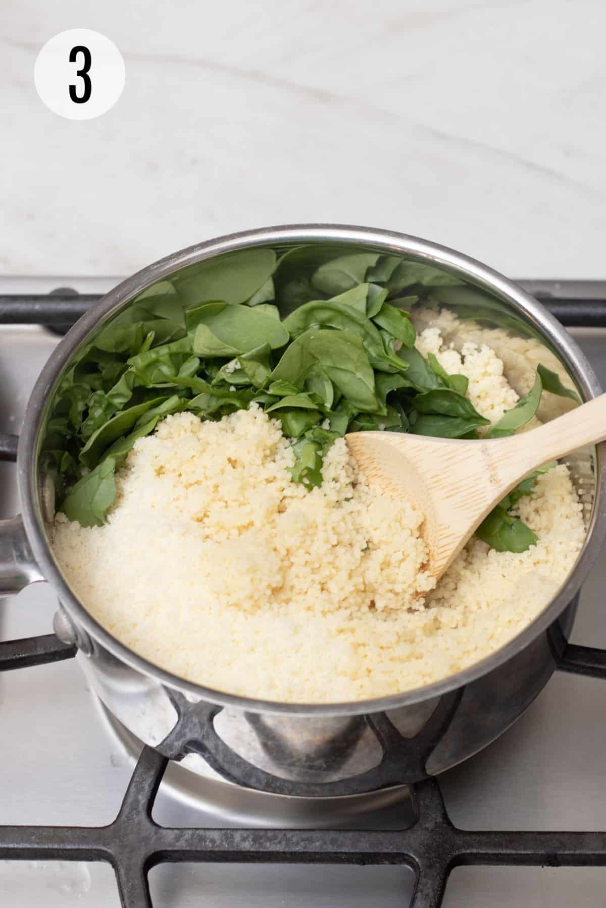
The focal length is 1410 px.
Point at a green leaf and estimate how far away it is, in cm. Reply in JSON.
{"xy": [333, 363], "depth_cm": 48.8}
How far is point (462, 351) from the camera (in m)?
0.504
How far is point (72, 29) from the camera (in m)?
0.682
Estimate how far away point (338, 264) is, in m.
0.485
